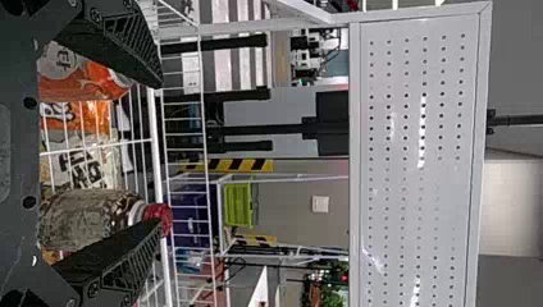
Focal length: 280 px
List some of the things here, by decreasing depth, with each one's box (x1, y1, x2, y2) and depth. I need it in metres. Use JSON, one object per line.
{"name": "green plastic crate", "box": [224, 184, 254, 228], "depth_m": 1.968}
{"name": "orange snack bag", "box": [40, 101, 114, 136], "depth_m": 0.491}
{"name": "white perforated metal panel", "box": [351, 14, 484, 307], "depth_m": 0.417}
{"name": "bottle with red cap", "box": [38, 189, 173, 252], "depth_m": 0.284}
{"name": "orange snack bag", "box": [37, 41, 133, 102], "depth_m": 0.262}

